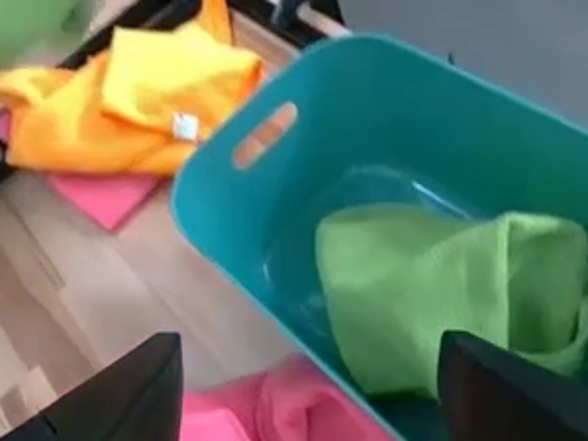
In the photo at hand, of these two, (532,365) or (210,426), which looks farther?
(210,426)

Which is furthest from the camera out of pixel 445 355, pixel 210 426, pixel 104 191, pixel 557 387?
pixel 104 191

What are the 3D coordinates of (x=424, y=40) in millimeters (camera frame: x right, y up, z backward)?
(350, 487, -1774)

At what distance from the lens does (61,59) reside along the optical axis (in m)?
0.711

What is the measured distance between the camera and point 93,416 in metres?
0.071

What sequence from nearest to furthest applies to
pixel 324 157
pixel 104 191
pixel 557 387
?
pixel 557 387
pixel 324 157
pixel 104 191

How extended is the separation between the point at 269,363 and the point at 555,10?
1.560 m

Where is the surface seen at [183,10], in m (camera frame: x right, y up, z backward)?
(-0.121, 0.226, -0.695)

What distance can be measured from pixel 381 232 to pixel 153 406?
12.54 inches

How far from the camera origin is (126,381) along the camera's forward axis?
0.082 meters

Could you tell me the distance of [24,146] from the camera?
1.919ft

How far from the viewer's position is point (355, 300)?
36.4cm

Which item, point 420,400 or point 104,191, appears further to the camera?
point 104,191

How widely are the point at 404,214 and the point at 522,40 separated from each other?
1.429m

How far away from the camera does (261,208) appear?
479 mm

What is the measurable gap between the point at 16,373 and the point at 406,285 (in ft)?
1.149

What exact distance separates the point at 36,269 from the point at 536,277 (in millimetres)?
425

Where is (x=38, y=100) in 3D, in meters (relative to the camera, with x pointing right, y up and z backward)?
(-0.238, 0.111, -0.584)

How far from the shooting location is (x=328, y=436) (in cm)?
40.2

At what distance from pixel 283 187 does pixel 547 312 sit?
0.208 meters

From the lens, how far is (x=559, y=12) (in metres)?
1.696

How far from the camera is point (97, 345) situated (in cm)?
50.7

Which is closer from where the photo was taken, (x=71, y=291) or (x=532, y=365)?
(x=532, y=365)
